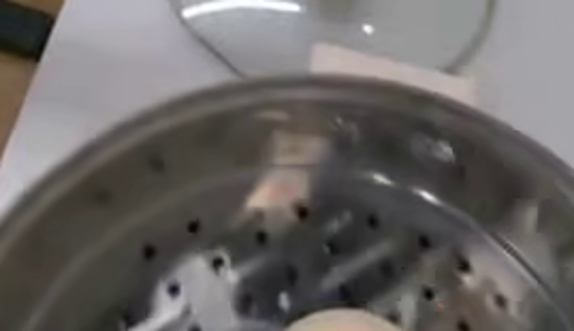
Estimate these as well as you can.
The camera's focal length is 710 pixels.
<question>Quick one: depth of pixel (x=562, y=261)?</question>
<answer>approx. 0.279m</answer>
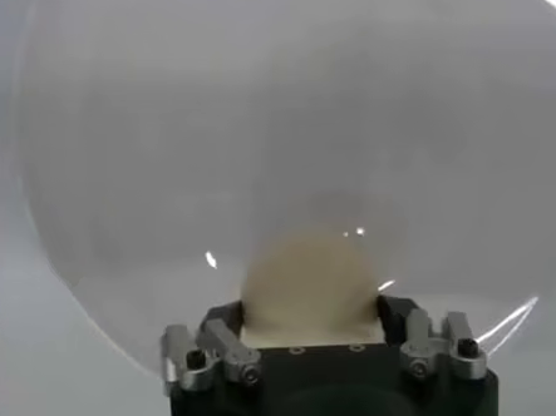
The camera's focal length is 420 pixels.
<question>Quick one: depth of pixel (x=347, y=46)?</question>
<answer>approx. 0.237m</answer>
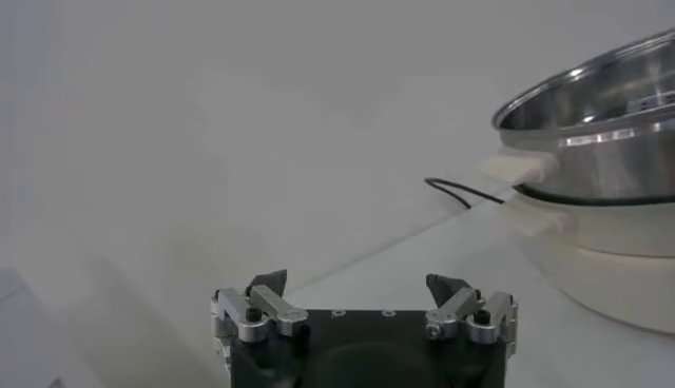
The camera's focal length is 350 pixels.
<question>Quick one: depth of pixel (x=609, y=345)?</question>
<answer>approx. 0.330m</answer>
